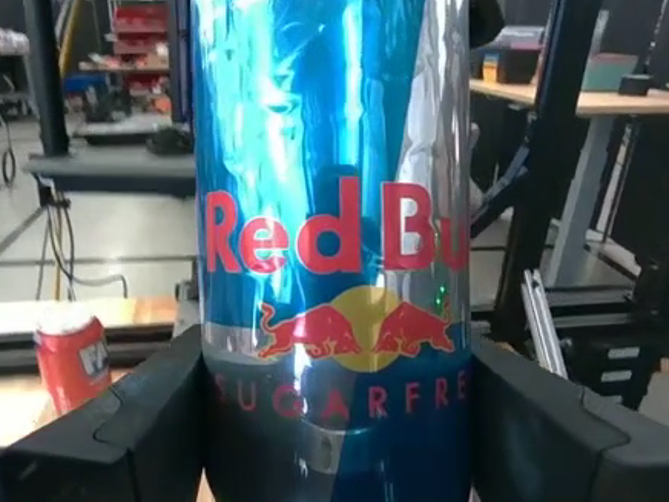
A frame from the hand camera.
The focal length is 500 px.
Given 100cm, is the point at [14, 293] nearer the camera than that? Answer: no
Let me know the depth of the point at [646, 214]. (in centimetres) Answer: 264.1cm
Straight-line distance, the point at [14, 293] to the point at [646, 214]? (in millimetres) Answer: 3189mm
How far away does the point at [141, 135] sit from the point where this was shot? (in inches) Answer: 41.5in
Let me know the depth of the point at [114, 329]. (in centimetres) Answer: 62.4cm
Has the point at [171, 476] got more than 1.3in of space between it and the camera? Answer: yes
